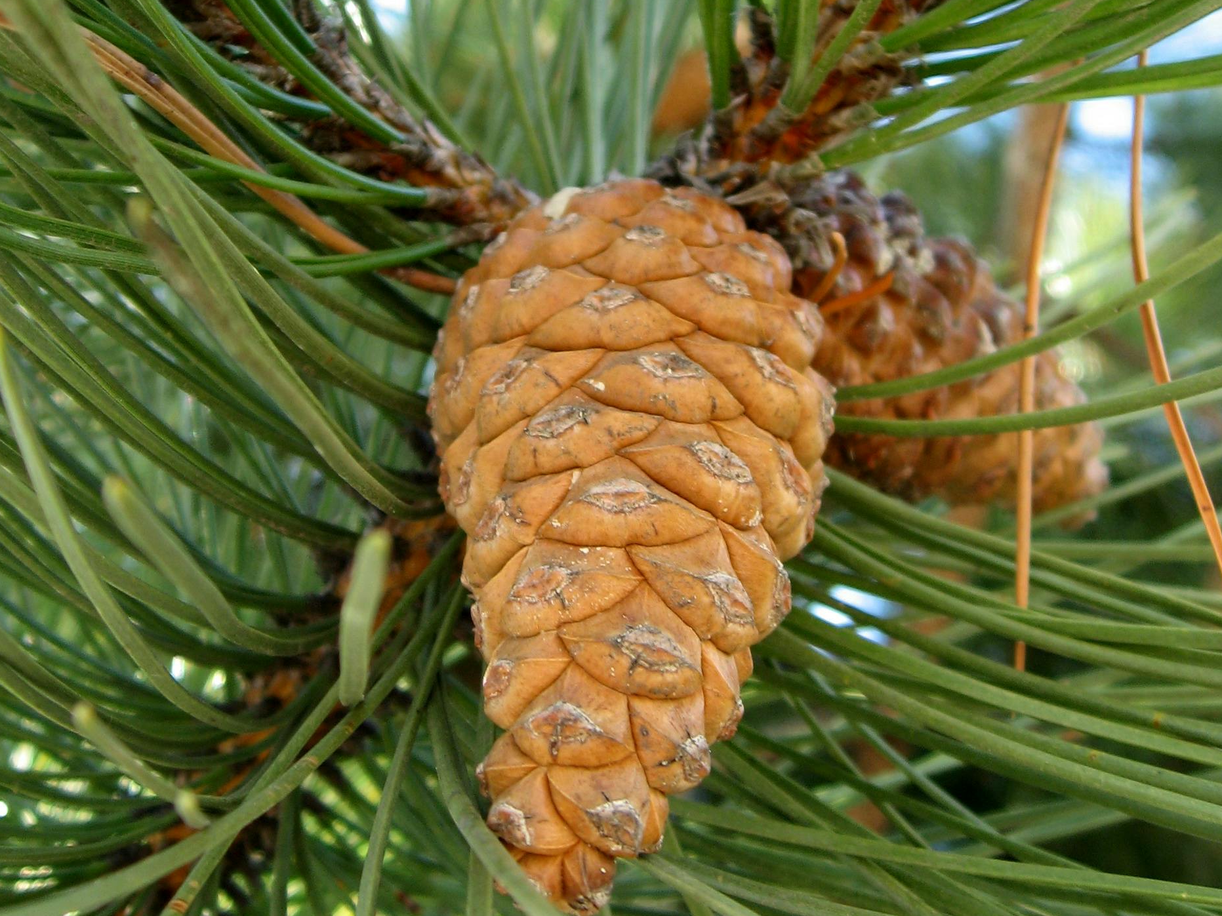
[request] The pine cone at <625, 501> — real length? Answer in a sentence.
[reply] At its longest, the pine cone at <625, 501> measures roughly 7.6 cm.
[request] Would a ruler show the pine cone at <625, 501> as wider than 5 cm? Return a boolean.
[reply] False
